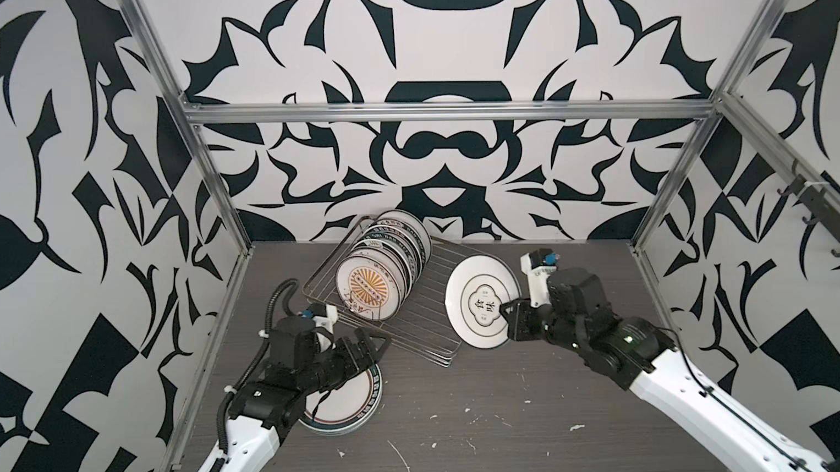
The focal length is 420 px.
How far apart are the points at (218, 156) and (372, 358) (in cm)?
72.3
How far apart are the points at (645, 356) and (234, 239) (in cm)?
111.1
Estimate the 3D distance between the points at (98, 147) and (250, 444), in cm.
58.8
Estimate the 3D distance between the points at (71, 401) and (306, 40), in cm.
77.3
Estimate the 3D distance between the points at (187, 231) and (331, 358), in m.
0.58
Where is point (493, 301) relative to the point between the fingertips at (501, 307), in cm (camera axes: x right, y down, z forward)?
-1.2, -1.2, 1.0
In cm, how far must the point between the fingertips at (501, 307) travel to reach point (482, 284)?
5.8
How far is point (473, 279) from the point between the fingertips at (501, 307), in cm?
8.2
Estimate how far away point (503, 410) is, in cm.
91.0
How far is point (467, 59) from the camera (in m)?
0.87
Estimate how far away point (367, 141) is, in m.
1.02
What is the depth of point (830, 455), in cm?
69.1
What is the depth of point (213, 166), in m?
1.05
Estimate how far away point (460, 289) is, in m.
0.82
